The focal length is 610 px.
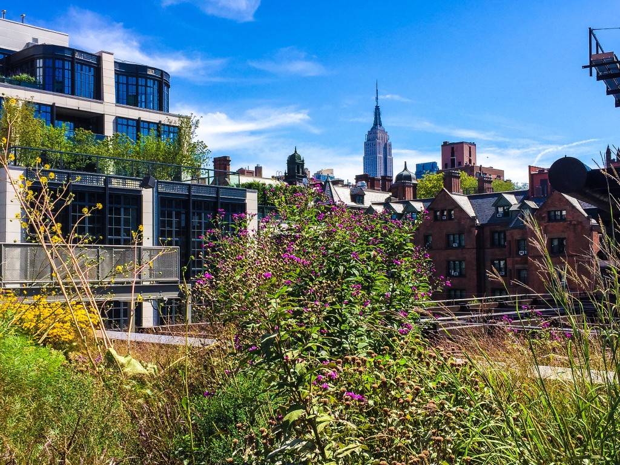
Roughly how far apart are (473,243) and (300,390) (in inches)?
1974

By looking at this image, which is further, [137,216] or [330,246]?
[137,216]

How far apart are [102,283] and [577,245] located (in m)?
40.0

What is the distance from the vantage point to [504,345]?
9781 millimetres

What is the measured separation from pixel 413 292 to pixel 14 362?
5209 millimetres

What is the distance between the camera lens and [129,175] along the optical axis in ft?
87.1

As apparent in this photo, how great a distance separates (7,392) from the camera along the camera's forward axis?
673cm

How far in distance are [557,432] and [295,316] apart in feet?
9.27

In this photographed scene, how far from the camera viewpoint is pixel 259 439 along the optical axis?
3963 mm

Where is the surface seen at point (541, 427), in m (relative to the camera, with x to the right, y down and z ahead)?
(1.36, 1.15, 3.58)

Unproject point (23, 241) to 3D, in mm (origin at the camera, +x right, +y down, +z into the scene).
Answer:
(-10599, 348, 22547)

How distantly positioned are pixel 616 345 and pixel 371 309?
385 cm

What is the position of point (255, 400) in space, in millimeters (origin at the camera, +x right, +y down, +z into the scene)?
(-466, 1445, 5234)

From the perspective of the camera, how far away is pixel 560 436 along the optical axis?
3.34 metres

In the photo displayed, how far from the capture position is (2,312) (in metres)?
9.84

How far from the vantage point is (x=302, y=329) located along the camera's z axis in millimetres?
4184

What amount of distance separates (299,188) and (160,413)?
5775 millimetres

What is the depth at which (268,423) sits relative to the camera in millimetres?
4570

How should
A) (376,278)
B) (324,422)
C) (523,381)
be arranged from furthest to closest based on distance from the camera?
(376,278) > (523,381) > (324,422)

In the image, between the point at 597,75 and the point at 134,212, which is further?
the point at 134,212

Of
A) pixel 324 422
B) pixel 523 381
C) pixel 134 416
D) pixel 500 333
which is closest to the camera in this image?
pixel 324 422

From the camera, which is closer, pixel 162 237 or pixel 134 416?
pixel 134 416

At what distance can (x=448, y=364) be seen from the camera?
3.81 meters
